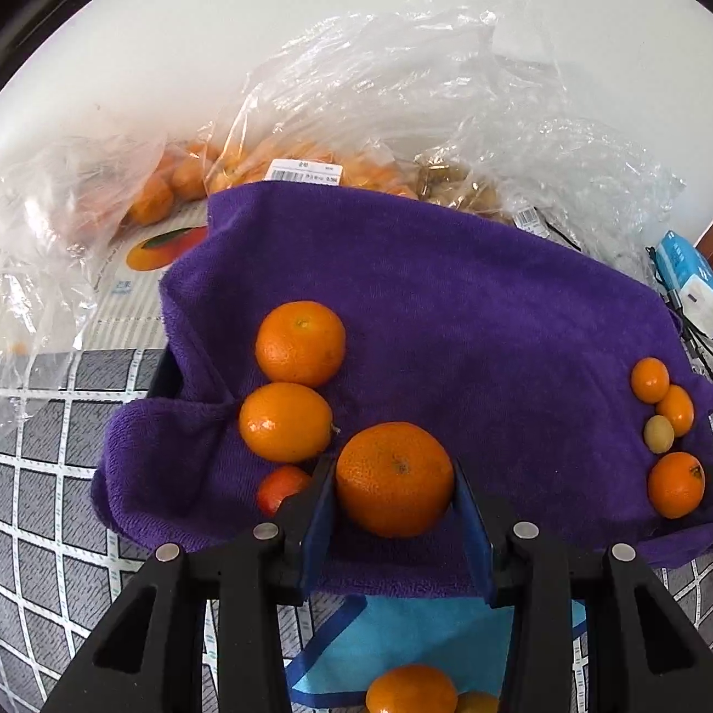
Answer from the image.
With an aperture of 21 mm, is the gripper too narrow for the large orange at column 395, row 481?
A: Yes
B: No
A
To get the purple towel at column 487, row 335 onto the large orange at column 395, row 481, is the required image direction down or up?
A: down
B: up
A
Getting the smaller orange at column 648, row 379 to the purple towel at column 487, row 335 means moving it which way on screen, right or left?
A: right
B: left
B
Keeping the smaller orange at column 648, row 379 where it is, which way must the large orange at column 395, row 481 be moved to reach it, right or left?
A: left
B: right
B
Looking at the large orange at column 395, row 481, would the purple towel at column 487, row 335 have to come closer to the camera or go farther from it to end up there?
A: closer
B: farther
A
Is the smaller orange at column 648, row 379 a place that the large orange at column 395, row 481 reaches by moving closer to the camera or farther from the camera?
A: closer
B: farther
B
